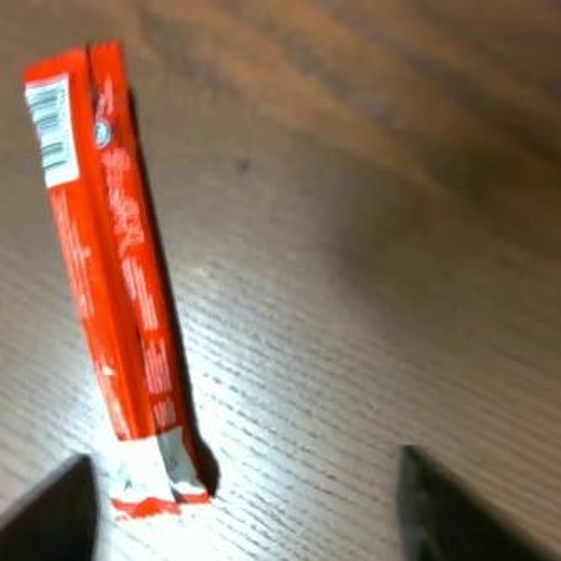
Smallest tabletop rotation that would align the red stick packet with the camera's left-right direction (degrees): 81 degrees
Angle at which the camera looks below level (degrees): 79 degrees
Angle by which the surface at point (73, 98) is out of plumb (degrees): 78 degrees
